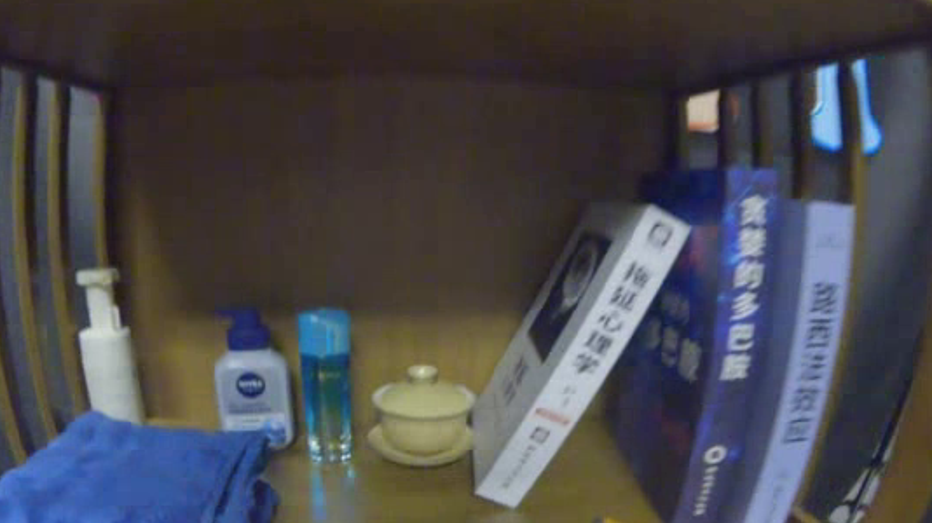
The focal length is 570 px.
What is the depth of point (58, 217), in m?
0.36
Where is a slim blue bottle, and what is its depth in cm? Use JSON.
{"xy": [325, 380], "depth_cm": 42.6}
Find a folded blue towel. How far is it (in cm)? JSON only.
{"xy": [116, 502], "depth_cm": 26.0}
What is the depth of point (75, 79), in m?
0.35
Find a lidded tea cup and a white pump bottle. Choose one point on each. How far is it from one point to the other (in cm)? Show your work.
Lidded tea cup: pixel (423, 415), depth ≈ 41.5 cm
White pump bottle: pixel (107, 349), depth ≈ 38.8 cm
Offset across the image ≈ 25.3 cm
Depth offset = 41.5 − 38.8 = 2.7 cm
Total distance = √(offset across the image² + depth offset²) = √(25.3² + 2.7²) = 25.4 cm
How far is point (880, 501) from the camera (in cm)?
23.6
